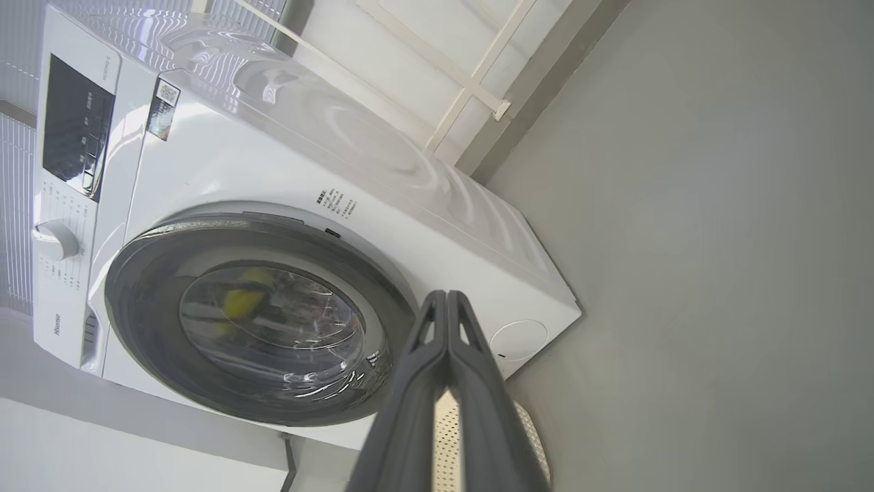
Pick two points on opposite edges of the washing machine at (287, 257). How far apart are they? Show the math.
Actual size ≈ 63.3 cm
Edge pixels: (244, 419), (333, 87)
Size in pixels = sqrt((333 - 244)^2 + (419 - 87)^2) = 344 px
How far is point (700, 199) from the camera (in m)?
0.488
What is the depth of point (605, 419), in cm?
46.8
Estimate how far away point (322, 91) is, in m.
0.594
